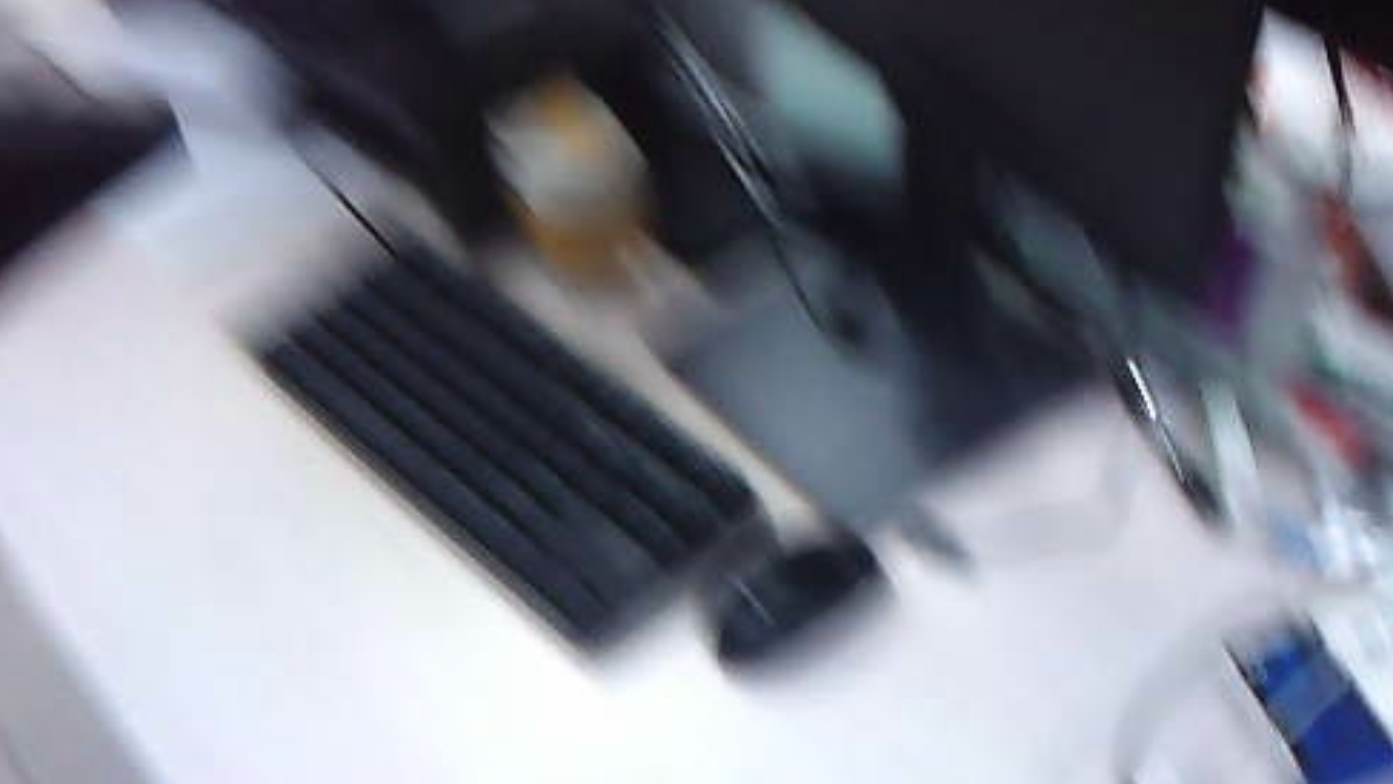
What's the keyboard seen at [499, 459]'s width? I need it in cm. Format: JSON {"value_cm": 14}
Say how far the mouse seen at [793, 590] is from the keyboard seen at [499, 459]. I need it in cm. Format: JSON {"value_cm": 20}
what is distance of the keyboard seen at [499, 459] to the camera
I need it in cm. Format: JSON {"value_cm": 78}
